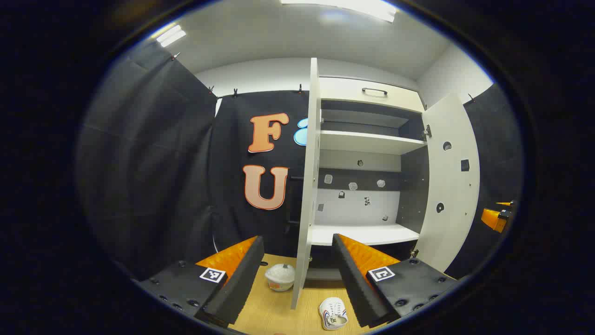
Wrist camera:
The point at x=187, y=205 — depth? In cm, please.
79.8 centimeters.

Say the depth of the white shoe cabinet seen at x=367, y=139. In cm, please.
55.0 centimeters.

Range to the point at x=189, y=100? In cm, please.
78.0 centimeters.

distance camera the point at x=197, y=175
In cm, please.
90.6 centimeters.

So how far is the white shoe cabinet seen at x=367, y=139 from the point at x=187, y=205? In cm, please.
116.0 centimeters.

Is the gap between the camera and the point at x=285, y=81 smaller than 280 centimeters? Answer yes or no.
Yes.

